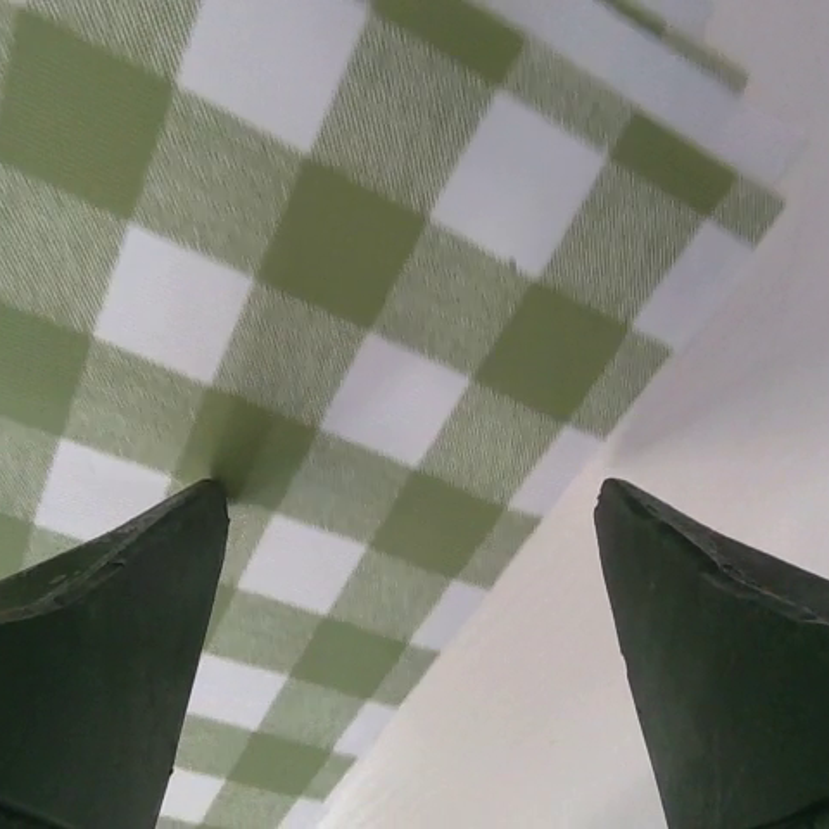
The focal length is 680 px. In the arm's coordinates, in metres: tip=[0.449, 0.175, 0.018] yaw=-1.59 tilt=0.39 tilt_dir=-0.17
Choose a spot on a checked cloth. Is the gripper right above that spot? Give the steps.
Checked cloth: at (349, 259)
Going straight down, the gripper lands at: (408, 475)
Offset right in the picture ≈ -0.011 m
Offset up in the picture ≈ 0.051 m
Picture right, in the arm's axes = (cos(yaw), sin(yaw)) = (cos(-1.59), sin(-1.59)) = (-0.019, -1.000)
Picture up, in the arm's axes = (-sin(yaw), cos(yaw)) = (1.000, -0.019)
Move = offset right · picture right + offset up · picture up = -0.011 · (-0.019, -1.000) + 0.051 · (1.000, -0.019) = (0.051, 0.010) m
New position = tip + move = (0.449, 0.175) + (0.051, 0.010) = (0.500, 0.185) m
Length of the move = √(0.051² + 0.010²) = 0.052 m
Lined up (within 0.02 m)? 0.052 ≥ 0.02, so no
